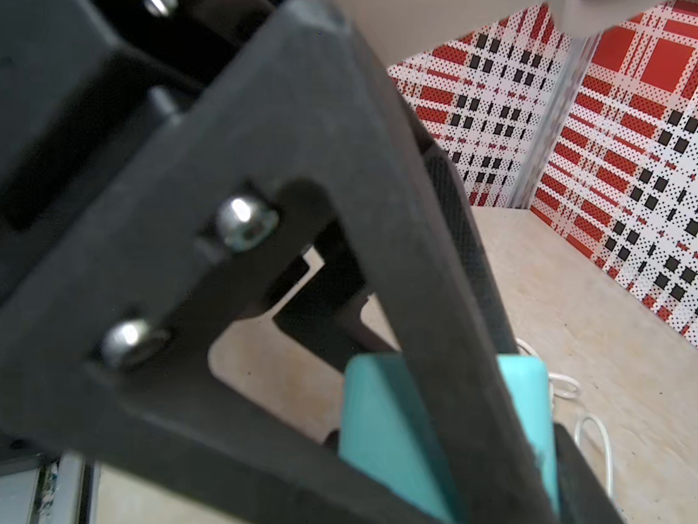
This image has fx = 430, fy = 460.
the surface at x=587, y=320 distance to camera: 55.8 cm
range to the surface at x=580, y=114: 75.9 cm
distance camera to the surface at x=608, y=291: 64.0 cm
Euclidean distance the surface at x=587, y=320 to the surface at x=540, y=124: 43.3 cm
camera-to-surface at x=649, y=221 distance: 66.2 cm
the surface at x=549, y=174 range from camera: 84.2 cm
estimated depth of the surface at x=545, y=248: 71.9 cm
